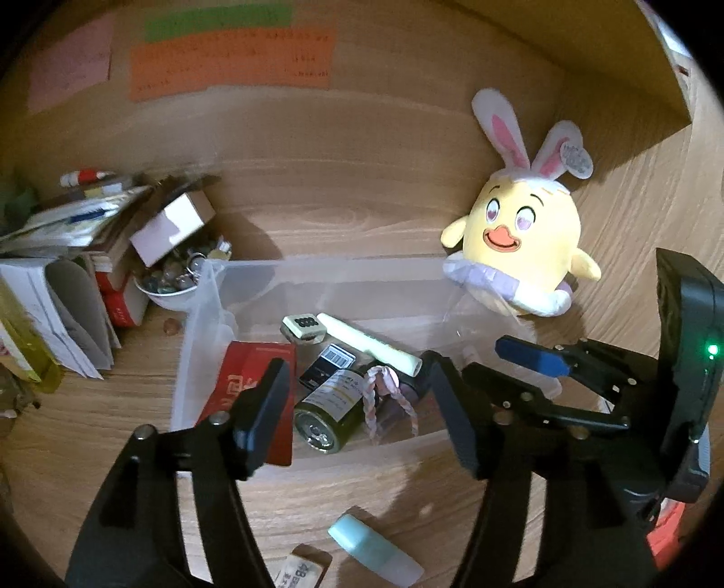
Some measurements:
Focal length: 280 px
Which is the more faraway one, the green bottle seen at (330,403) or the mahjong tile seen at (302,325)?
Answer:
The mahjong tile.
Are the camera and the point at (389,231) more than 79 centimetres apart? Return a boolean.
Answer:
False
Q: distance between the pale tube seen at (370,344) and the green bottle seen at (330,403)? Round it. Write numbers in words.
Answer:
Eight centimetres.
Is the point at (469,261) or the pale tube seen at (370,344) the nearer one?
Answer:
The pale tube seen at (370,344).
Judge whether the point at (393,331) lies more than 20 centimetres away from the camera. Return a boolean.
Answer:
True
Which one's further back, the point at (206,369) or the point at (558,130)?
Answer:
The point at (558,130).
